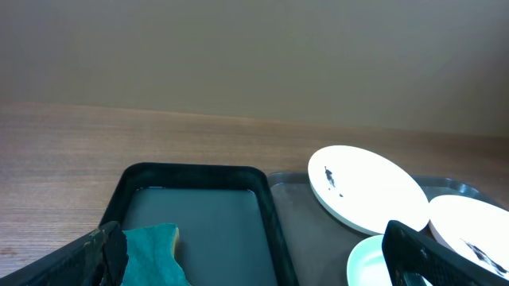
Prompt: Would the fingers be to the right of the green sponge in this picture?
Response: yes

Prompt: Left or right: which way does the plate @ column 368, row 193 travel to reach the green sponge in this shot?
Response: left

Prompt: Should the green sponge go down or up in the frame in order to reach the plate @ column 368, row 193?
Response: up

